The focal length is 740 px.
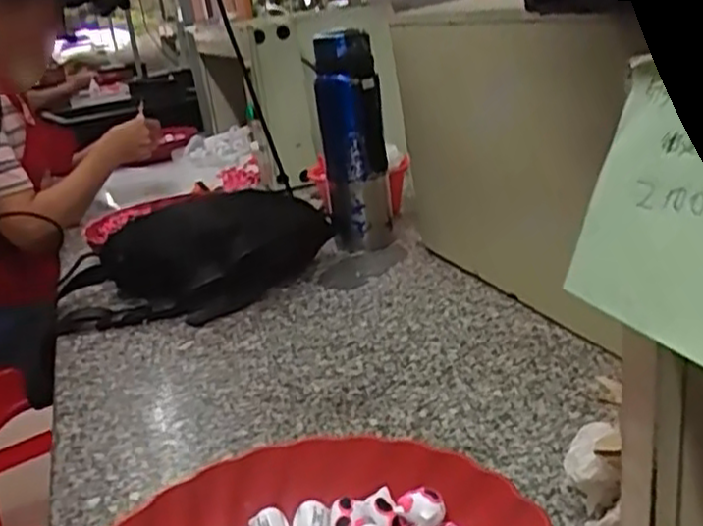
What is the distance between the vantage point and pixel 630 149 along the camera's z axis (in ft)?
0.719

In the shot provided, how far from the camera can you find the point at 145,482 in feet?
1.774

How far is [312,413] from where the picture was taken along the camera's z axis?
0.598 meters

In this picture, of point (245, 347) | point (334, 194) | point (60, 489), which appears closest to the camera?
point (60, 489)

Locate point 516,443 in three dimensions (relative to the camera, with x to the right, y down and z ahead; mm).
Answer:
(117, 128, 521)

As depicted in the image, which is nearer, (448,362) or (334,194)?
(448,362)

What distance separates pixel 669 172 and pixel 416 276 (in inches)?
25.20

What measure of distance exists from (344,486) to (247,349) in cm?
29.6

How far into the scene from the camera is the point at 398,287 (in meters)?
0.828

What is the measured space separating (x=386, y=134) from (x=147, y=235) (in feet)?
1.119

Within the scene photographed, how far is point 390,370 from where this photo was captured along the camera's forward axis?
25.44 inches

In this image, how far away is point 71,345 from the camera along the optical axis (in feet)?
2.612

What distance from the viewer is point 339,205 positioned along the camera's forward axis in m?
0.927

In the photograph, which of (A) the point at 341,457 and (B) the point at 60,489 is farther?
(B) the point at 60,489

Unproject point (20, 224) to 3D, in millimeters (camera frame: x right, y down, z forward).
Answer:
(-539, -63, 1196)

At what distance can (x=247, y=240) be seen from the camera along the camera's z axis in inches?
32.08

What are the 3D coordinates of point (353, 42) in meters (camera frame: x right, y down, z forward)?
(0.003, -0.258, 0.860)

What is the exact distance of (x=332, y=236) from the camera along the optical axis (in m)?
0.966

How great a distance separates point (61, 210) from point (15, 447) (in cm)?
83.4

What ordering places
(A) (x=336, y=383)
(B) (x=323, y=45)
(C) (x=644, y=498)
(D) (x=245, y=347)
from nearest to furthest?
1. (C) (x=644, y=498)
2. (A) (x=336, y=383)
3. (D) (x=245, y=347)
4. (B) (x=323, y=45)

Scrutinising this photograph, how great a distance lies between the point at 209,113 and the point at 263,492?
1.707 m

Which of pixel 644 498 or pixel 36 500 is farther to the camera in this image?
pixel 36 500

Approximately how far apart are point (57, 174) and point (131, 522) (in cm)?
119.7
